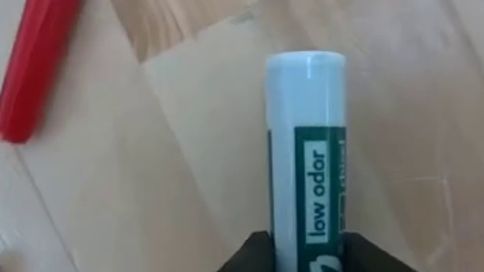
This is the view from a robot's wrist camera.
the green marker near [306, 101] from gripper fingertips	1.5 in
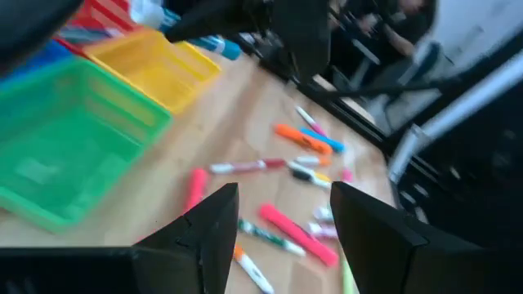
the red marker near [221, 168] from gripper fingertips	9.8 in
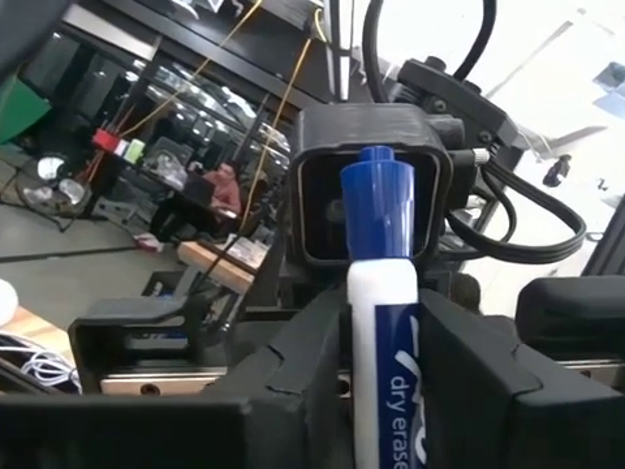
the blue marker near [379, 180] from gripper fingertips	1.3 in
